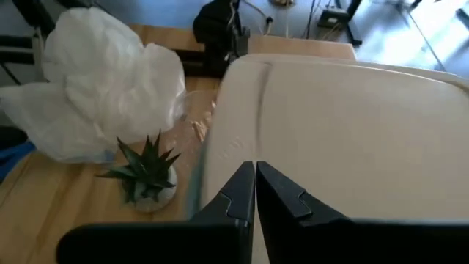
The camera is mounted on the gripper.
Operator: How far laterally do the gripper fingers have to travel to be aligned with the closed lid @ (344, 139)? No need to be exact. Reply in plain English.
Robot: 68 mm to the right, roughly.
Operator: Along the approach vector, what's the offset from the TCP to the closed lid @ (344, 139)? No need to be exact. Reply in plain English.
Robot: About 61 mm.
